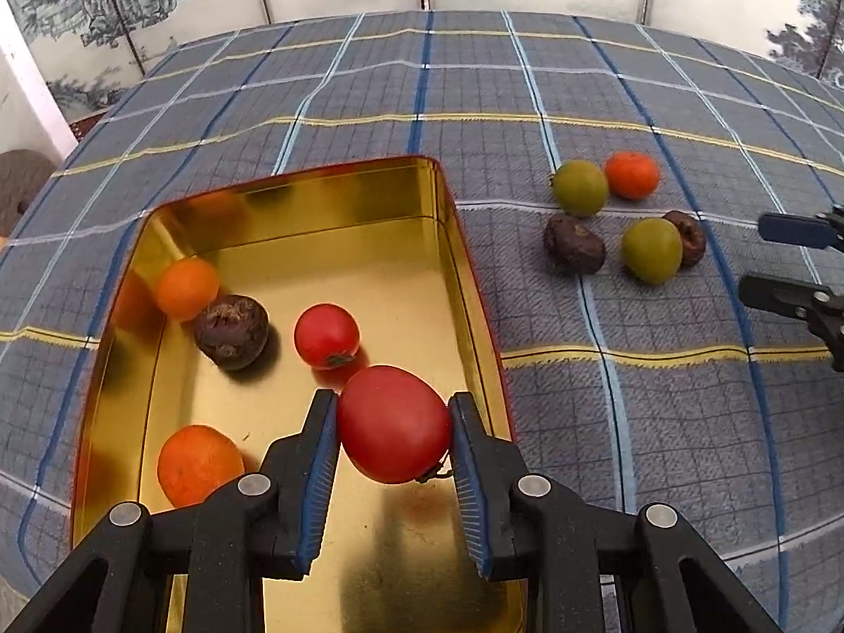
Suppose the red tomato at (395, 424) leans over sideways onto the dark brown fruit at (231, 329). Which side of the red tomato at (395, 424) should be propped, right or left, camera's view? Left.
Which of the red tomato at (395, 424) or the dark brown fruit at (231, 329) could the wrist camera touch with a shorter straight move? The red tomato.
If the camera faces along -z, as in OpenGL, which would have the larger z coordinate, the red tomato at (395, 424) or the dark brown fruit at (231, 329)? The red tomato.
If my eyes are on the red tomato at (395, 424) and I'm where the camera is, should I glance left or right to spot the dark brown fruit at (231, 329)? Left.
